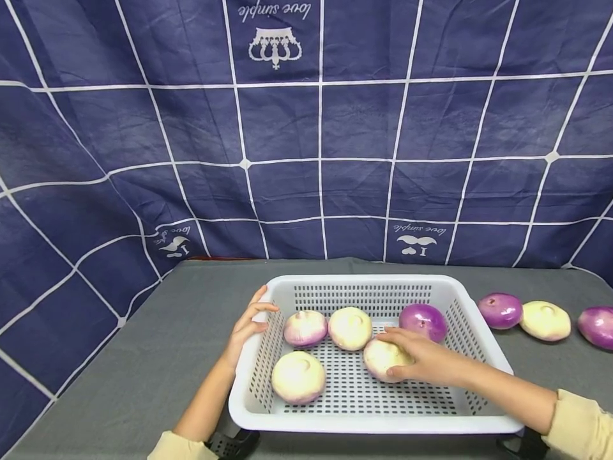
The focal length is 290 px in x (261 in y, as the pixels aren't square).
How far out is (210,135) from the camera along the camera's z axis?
57.0cm

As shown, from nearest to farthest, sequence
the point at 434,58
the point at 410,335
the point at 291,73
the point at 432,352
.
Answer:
1. the point at 432,352
2. the point at 410,335
3. the point at 434,58
4. the point at 291,73

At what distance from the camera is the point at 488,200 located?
0.59 metres

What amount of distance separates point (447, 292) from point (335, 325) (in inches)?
8.10

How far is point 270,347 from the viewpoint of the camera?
46.7 centimetres

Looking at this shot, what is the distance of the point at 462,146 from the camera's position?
53.6 cm

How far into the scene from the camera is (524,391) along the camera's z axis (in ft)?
0.95

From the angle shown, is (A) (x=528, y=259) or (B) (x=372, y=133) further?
(A) (x=528, y=259)

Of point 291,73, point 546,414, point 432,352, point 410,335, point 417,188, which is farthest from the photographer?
point 417,188

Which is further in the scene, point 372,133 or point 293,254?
point 293,254

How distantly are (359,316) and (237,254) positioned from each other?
0.41m

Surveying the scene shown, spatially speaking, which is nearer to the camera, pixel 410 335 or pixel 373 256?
pixel 410 335

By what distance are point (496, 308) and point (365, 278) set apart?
241mm

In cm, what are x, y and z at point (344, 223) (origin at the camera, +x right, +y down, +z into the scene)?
(9.4, -1.7, 70.7)

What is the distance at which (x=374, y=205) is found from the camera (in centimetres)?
65.3

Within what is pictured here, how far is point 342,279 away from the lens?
21.02 inches

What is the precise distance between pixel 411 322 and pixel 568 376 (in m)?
0.25

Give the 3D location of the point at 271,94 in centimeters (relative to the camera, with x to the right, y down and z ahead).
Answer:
(-6.2, -27.7, 55.0)

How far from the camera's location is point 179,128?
0.58 meters

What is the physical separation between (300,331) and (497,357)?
28.9 centimetres

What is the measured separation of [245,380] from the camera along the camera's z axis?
1.239ft

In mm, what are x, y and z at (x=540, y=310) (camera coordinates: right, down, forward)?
(407, 156, 477)

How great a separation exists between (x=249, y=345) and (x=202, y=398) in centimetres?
8.6
